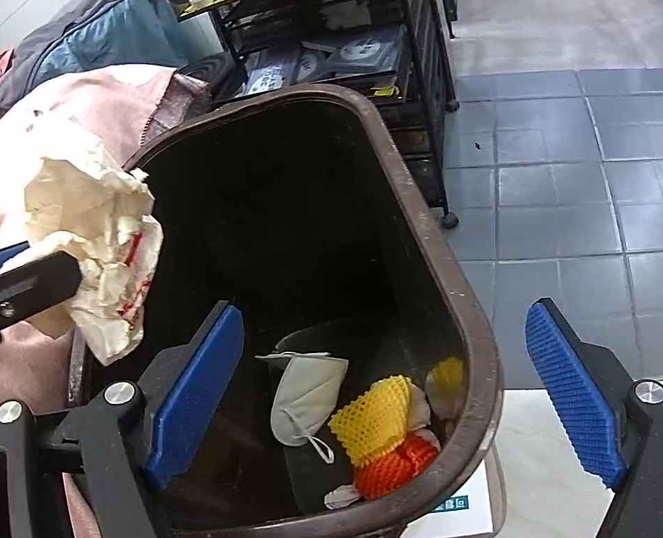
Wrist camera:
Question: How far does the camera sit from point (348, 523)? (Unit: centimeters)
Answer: 13.7 centimeters

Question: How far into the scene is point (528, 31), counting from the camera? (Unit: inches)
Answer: 62.5 inches

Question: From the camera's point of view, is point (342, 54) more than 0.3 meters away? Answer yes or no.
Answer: Yes

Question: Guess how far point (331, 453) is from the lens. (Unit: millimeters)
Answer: 437 millimeters

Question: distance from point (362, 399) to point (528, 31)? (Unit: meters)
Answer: 1.869 meters

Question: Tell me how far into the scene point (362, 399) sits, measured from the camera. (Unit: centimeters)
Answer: 44.1 centimeters

